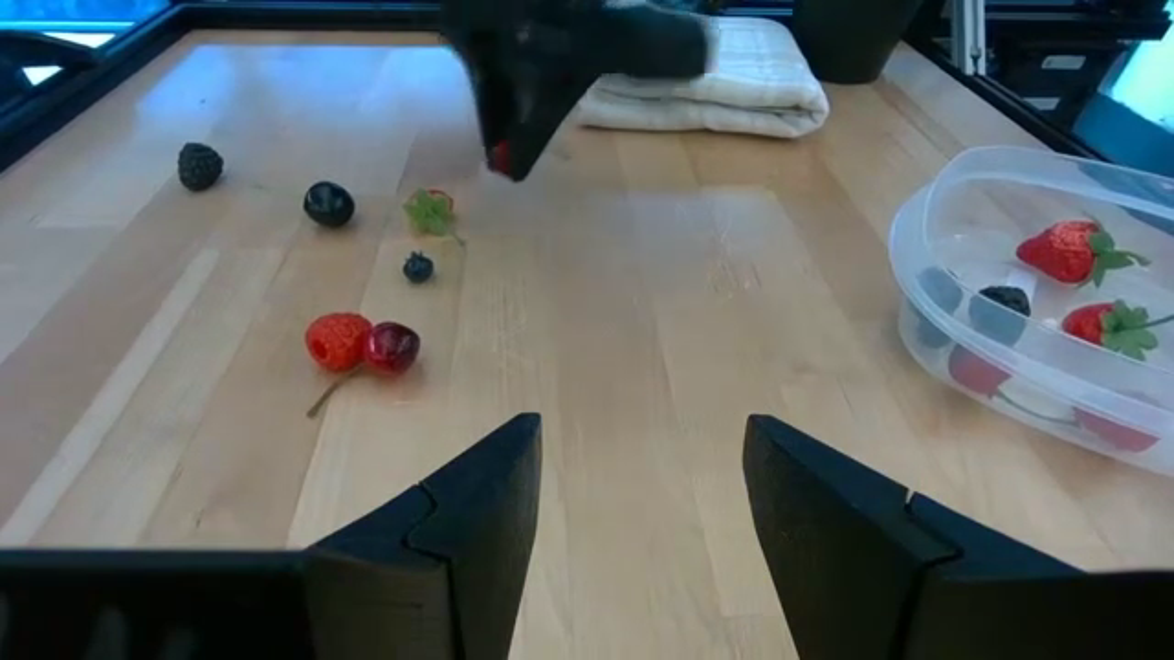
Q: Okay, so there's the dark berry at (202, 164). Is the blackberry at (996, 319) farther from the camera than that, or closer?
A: closer
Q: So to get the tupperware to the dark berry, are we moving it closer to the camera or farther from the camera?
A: farther
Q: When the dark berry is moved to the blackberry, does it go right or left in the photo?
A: right
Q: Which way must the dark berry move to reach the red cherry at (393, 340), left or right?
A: right
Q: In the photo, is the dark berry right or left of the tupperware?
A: left
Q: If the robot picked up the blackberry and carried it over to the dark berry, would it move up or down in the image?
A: up
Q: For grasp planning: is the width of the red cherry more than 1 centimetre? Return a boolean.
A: true
